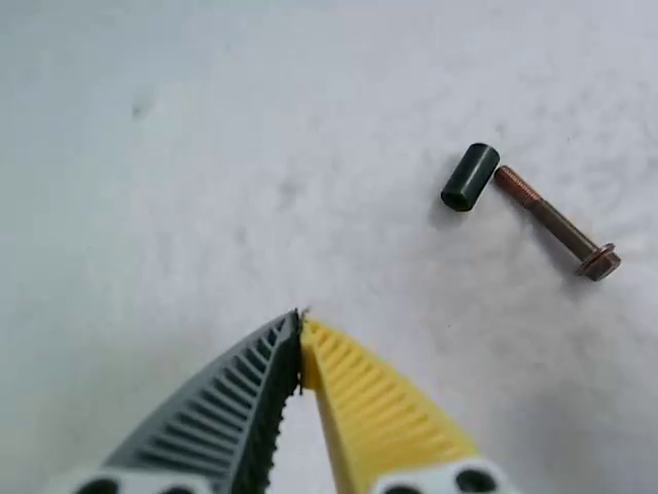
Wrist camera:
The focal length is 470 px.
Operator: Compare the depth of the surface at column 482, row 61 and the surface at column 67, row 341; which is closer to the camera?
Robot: The surface at column 67, row 341
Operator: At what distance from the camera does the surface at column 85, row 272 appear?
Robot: 9.5 inches
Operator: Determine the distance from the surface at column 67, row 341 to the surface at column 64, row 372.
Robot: 0.6 inches
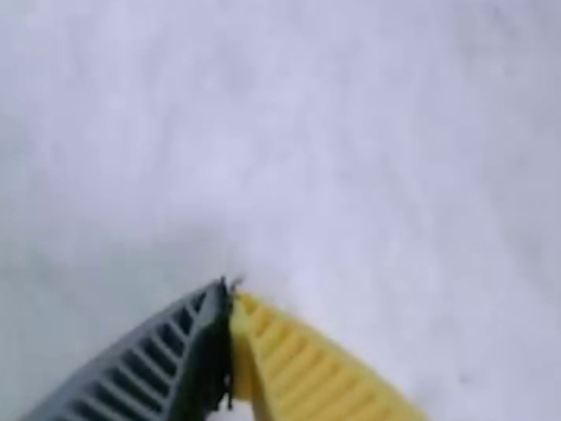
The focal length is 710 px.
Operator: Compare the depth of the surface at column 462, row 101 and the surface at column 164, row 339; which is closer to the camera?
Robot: The surface at column 164, row 339
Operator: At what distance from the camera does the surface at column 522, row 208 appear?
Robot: 5.2 inches
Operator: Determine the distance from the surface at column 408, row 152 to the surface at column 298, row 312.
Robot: 1.4 inches
